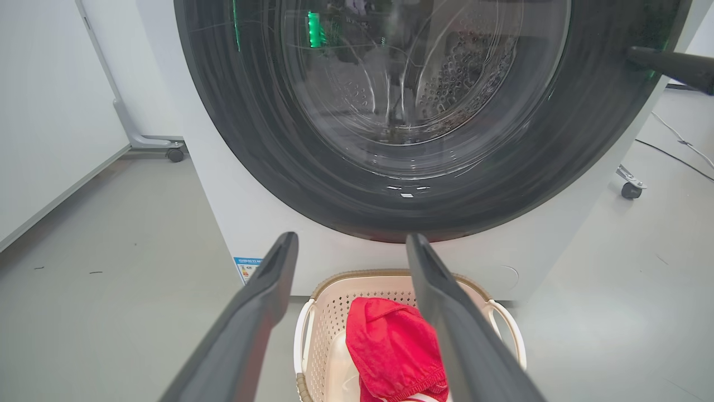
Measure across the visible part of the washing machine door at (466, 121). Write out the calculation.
True span ≈ 52.1 cm
Edges: (212, 121), (643, 121)
Span in the image = 643 − 212 = 431 px
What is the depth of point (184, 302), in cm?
57.1
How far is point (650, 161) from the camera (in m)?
1.18
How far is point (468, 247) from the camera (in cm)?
45.8
